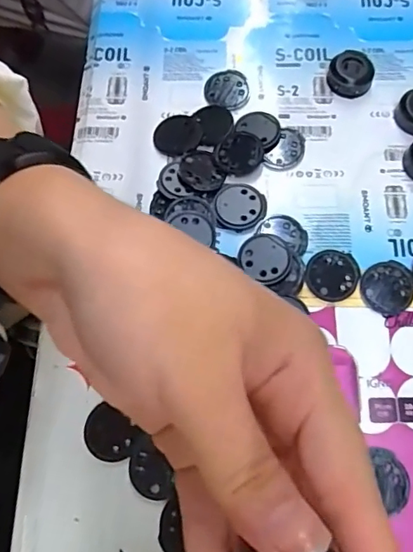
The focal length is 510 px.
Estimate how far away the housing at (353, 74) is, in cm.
33.7
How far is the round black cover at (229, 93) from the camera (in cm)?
33.5
